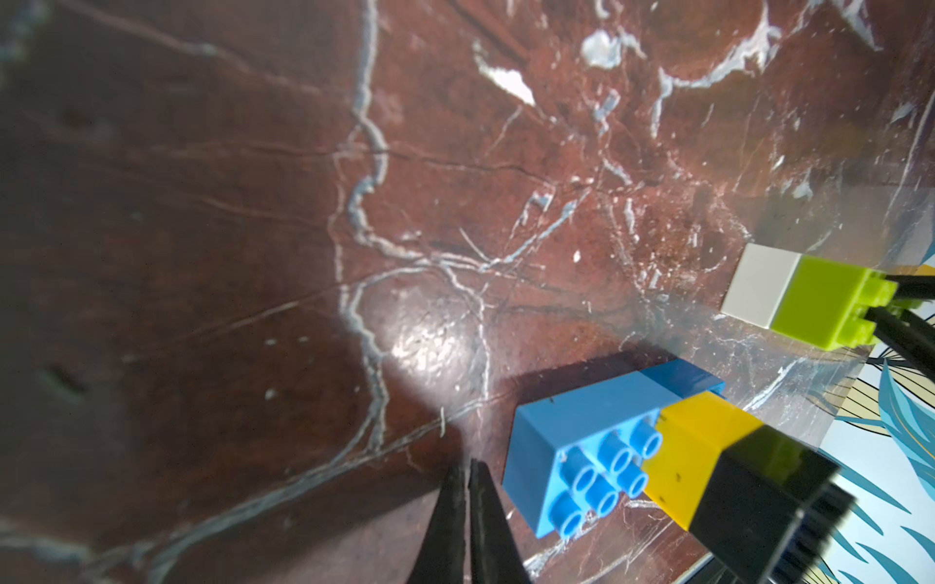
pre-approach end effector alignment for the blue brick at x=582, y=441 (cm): right: 3.3 / up: 1.0
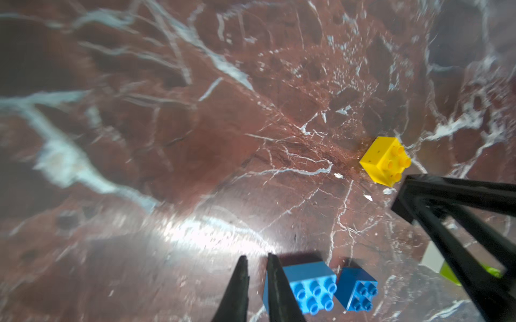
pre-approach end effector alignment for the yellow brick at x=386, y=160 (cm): right: 11.8 / up: 1.4
